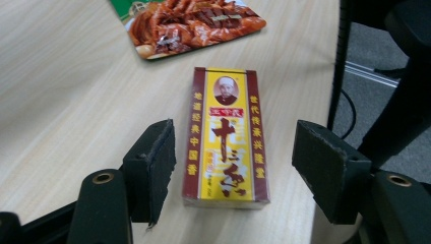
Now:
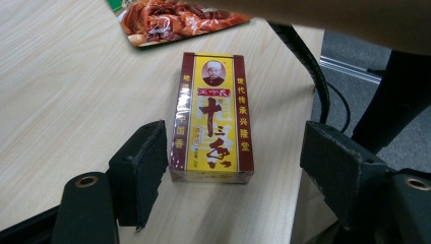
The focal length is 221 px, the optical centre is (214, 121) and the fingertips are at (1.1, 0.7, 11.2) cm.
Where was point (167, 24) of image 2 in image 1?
[176, 34]
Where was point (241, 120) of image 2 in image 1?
[255, 143]
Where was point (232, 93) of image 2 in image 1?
[245, 113]
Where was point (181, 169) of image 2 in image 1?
[194, 197]
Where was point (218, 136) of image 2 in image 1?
[231, 162]
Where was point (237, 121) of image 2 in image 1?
[251, 144]
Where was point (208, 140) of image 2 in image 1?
[222, 166]
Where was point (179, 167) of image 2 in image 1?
[192, 195]
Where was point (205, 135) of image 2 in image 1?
[219, 160]
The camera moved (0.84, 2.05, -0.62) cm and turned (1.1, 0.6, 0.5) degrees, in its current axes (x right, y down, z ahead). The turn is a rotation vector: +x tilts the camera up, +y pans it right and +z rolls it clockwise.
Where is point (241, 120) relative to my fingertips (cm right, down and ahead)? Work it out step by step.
In image 1: (255, 143)
Lens distortion: small
Without the rotation = (255, 143) rotated by (-1.1, -0.6, -0.5) degrees = (253, 147)
Parallax in y = 147 - 120 = 27 px
Pixels from centre = 147 - 121 = 26 px
Depth = (focal length · move down - pixels from centre · move ahead) / parallax = (221 · 2.05 - 26 · (-0.62)) / 27 = (453.05 - (-16.12)) / 27 = 469.17 / 27 = 17.4 cm
Right of the camera = (x - centre x) · depth / focal length = (241 - 214) · 17.4 / 221 = 2.1 cm
Down from the camera = (y - centre y) · depth / focal length = (120 - 121) · 17.4 / 221 = -0.1 cm
Offset = (right, down, depth) - fingertips = (2.1, -0.1, 17.4) - (1.1, 0.7, 11.2) = (1.0, -0.8, 6.2) cm
Between the fingers? no
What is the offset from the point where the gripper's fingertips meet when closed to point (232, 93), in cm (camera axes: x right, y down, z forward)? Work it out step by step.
In image 1: (245, 113)
Lens distortion: small
Without the rotation = (245, 113) rotated by (-1.1, -0.6, -0.5) degrees = (243, 117)
Parallax in y = 117 - 93 = 24 px
Pixels from centre = 117 - 121 = -4 px
Depth = (focal length · move down - pixels from centre · move ahead) / parallax = (221 · 2.05 - (-4) · (-0.62)) / 24 = (453.05 - 2.48) / 24 = 450.57 / 24 = 18.8 cm
Right of the camera = (x - centre x) · depth / focal length = (232 - 214) · 18.8 / 221 = 1.5 cm
Down from the camera = (y - centre y) · depth / focal length = (93 - 121) · 18.8 / 221 = -2.4 cm
Offset = (right, down, depth) - fingertips = (1.5, -2.4, 18.8) - (1.1, 0.7, 11.2) = (0.4, -3.1, 7.6) cm
Between the fingers? no
